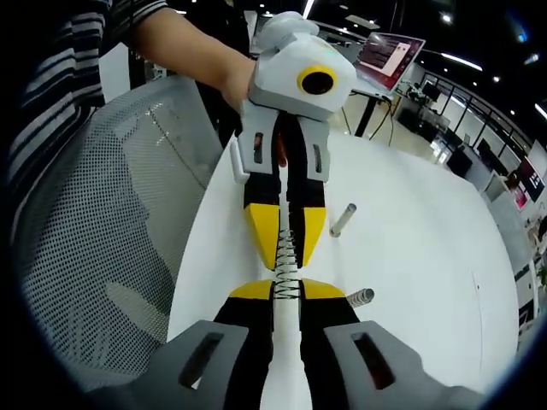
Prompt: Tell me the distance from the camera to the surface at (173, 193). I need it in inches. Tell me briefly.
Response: Maybe 9.2 in.

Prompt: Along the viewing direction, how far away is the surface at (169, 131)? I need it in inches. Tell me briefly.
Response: Around 8.6 in.

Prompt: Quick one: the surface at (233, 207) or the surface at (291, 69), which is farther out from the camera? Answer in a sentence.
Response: The surface at (233, 207) sits farther back.

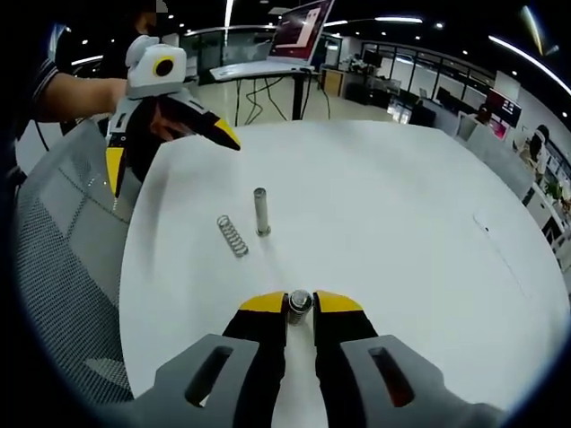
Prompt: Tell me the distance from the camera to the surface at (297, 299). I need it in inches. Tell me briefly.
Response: Maybe 4.7 in.

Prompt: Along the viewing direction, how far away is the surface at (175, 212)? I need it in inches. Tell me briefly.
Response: Around 9.2 in.

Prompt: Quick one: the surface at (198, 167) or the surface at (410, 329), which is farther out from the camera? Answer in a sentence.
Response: The surface at (198, 167) sits farther back.

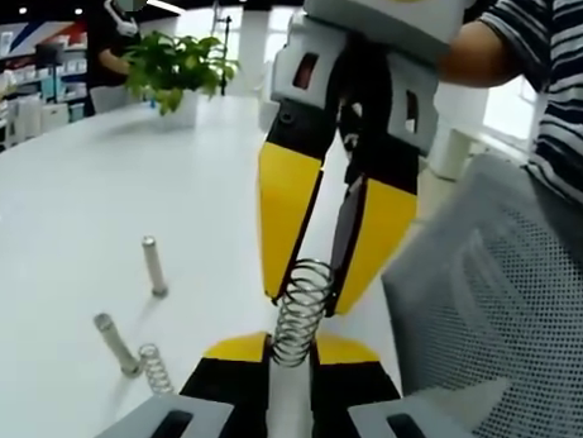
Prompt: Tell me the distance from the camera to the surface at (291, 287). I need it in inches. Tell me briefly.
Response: Maybe 3.4 in.

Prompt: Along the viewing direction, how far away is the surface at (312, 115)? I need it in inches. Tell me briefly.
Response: Around 3.7 in.

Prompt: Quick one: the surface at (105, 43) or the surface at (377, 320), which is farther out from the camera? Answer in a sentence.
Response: The surface at (105, 43) sits farther back.

